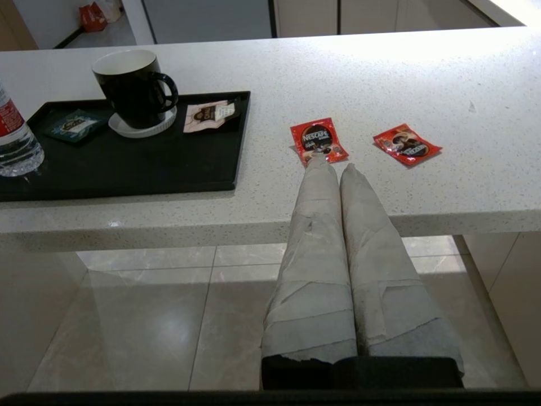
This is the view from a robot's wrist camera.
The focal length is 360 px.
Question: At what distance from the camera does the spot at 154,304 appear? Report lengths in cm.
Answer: 137.4 centimetres.

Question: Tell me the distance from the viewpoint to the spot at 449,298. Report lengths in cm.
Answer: 123.7 centimetres.

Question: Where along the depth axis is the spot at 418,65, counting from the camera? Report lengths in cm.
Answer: 68.2 centimetres.

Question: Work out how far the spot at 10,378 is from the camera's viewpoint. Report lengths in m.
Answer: 1.152 metres.

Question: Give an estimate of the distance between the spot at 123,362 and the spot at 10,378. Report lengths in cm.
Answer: 30.3 centimetres.

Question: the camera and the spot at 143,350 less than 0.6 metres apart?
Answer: No.

